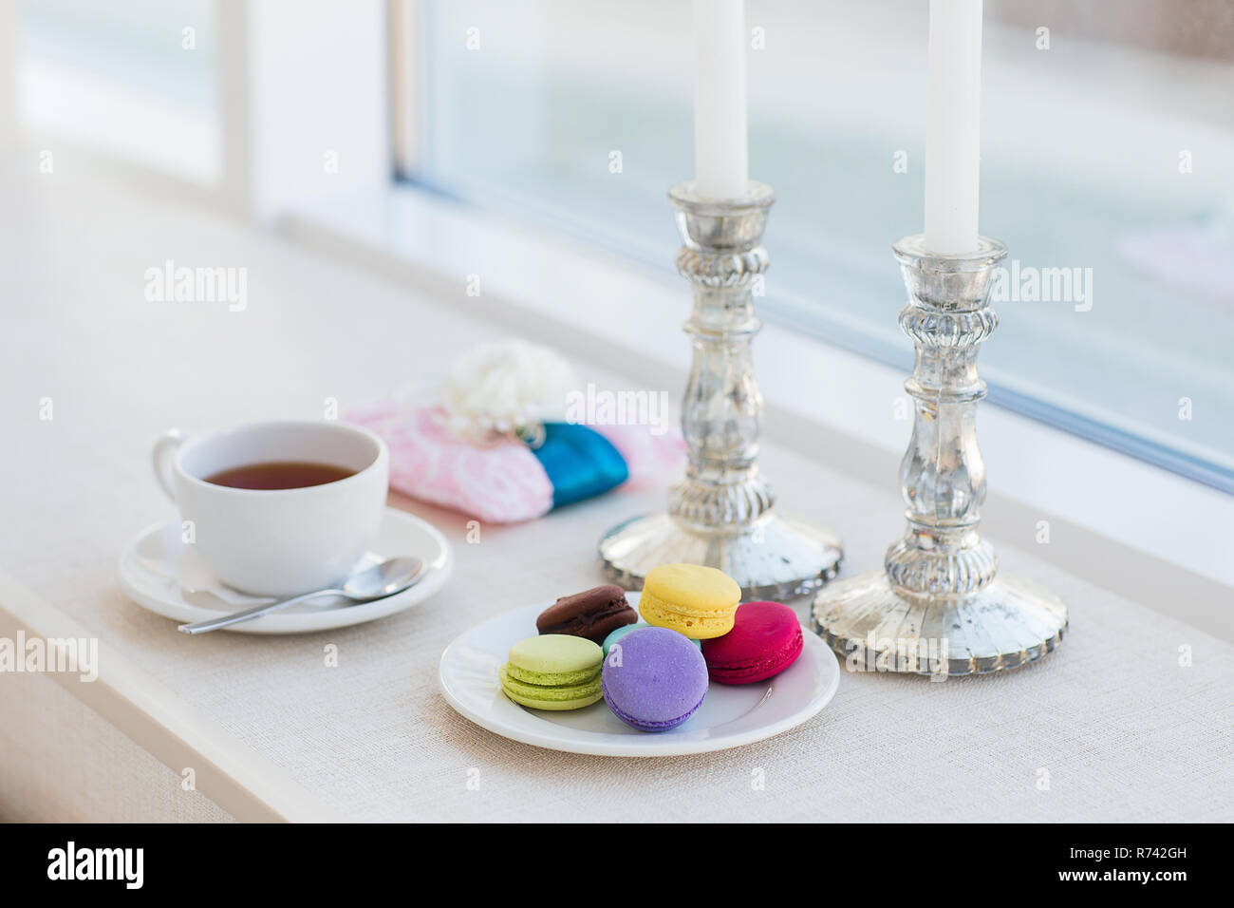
Ranking the silver teaspoon at (353, 591) and the surface at (1062, 133) by depth, the farther comes out as the surface at (1062, 133).
In camera coordinates, the purple macaron at (654, 678) has a depth of 0.99 m.
The actual distance between the purple macaron at (654, 678) and the white plate at (612, 734) is close to 0.03 m.
Measured point to point, the white teacup at (278, 516) and the silver teaspoon at (353, 591) are 0.06 m apart.
The depth of the white teacup at (278, 516) is 1.07 m.
Relative to the camera, the white plate at (612, 734) sits at a depth of 1.00 m.
